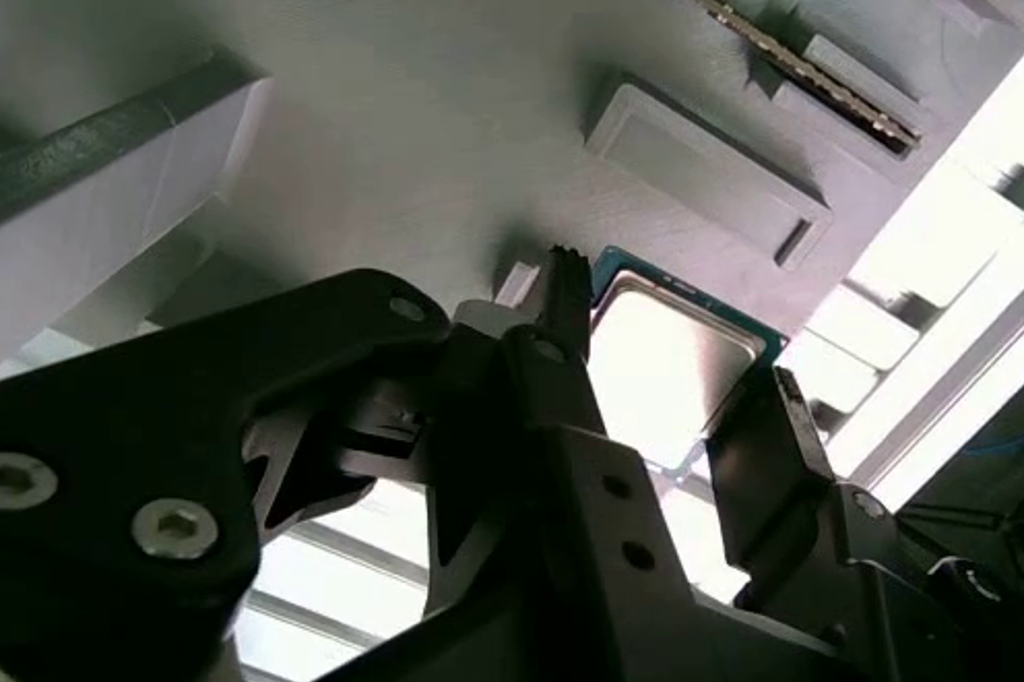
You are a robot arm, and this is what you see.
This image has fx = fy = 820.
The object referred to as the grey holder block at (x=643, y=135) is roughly 6 centimetres long.
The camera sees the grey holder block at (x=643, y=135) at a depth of 18 centimetres.
